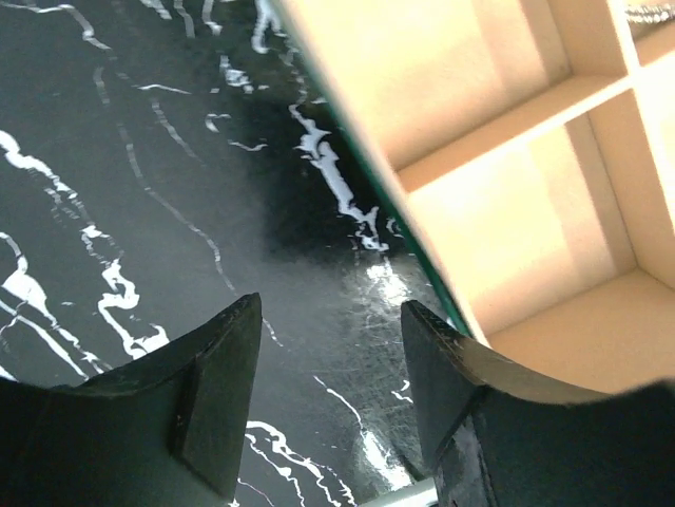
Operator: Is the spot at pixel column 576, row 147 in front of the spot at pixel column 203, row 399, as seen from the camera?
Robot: no
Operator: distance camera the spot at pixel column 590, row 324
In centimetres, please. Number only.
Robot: 15.4
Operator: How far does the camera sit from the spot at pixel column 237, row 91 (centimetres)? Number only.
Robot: 14.8
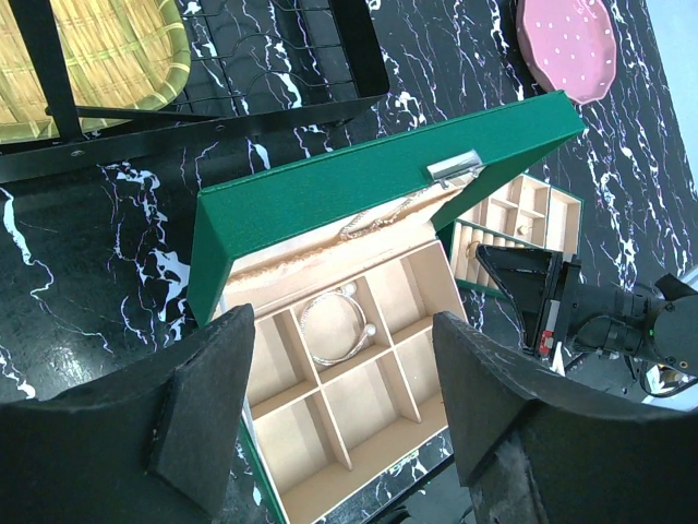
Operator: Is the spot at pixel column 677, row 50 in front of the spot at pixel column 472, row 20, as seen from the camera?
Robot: no
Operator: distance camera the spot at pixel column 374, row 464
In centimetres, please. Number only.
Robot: 36.9
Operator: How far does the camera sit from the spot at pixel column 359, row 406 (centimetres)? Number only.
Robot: 41.2
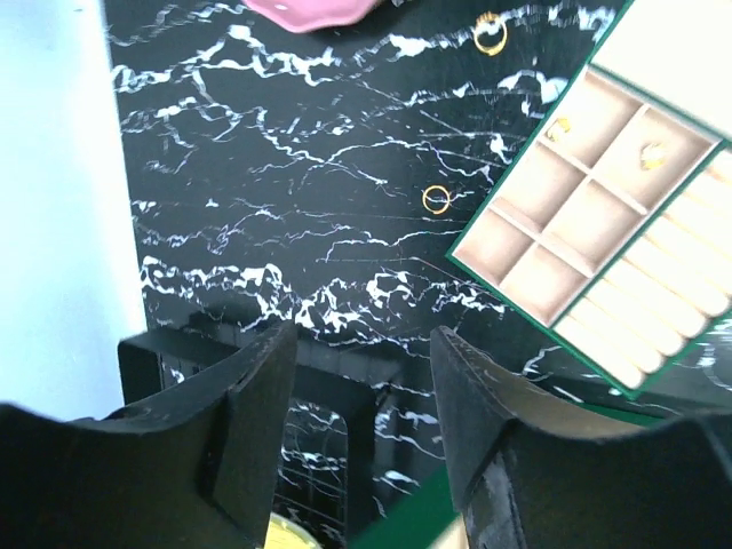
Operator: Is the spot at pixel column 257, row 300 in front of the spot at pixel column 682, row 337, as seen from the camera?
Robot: no
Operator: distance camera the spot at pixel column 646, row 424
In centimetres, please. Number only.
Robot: 29.9
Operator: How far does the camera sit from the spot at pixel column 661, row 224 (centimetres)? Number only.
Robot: 26.6
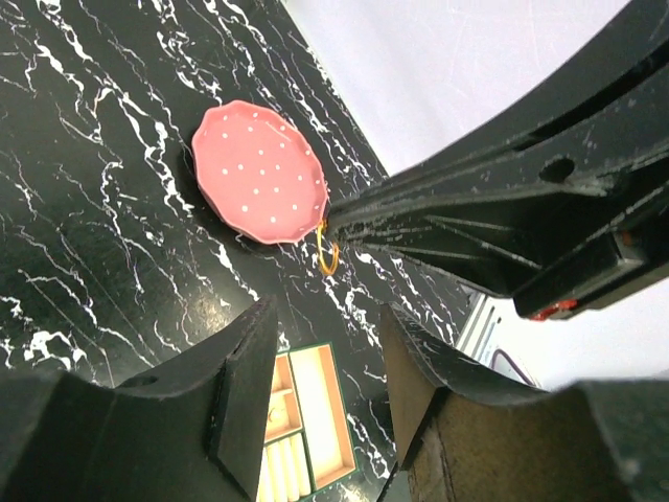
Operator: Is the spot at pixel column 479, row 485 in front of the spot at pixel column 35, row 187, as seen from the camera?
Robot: yes
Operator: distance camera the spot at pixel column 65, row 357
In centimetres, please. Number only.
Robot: 34.0
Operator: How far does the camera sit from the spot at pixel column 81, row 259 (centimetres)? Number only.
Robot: 37.0
